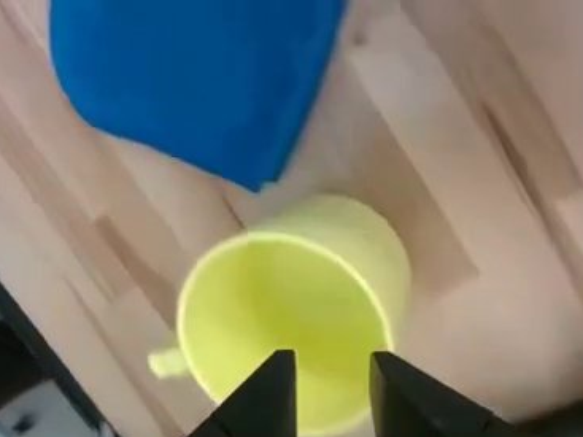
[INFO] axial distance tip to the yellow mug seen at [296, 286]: 16 cm
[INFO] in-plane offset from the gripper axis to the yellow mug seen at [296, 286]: left 1 cm / down 4 cm
